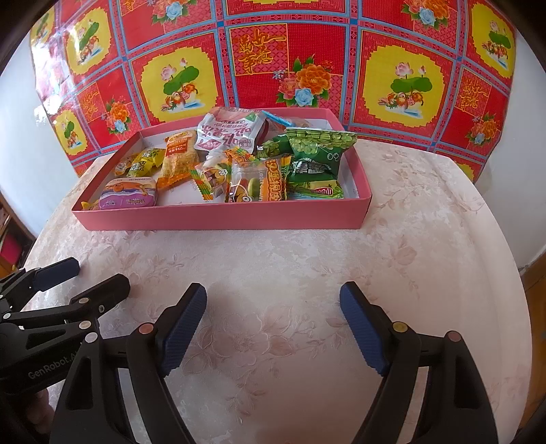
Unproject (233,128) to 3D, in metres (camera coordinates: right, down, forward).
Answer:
(-0.043, -0.108, 0.203)

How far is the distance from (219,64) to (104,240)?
232mm

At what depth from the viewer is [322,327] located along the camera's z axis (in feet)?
0.352

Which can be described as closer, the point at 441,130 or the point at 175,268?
the point at 175,268

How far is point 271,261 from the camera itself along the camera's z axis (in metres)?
0.136

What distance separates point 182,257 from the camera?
141 millimetres

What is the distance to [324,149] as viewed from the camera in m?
0.139

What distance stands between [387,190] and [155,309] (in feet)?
0.697

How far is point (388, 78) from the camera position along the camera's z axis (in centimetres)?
17.3

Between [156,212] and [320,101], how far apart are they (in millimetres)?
220

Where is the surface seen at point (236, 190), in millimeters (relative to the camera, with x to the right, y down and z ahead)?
(-26, -28, 148)

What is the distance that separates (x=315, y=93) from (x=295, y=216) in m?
0.175

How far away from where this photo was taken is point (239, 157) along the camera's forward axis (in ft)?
0.554

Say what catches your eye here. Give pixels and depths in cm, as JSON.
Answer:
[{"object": "shallow pink box", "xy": [222, 219], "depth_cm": 14.3}, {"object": "pale pink floral cloth", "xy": [410, 246], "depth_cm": 13.4}, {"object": "white pouch", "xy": [229, 132], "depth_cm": 19.9}, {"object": "purple tin", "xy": [128, 195], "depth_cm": 15.6}, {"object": "orange wafer pack", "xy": [179, 157], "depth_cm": 19.1}]

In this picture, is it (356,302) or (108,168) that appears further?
(108,168)

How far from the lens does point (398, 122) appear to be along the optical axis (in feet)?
0.711

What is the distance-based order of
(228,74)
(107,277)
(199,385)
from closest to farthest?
(199,385) < (107,277) < (228,74)

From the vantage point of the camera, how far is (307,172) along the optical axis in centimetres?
14.7
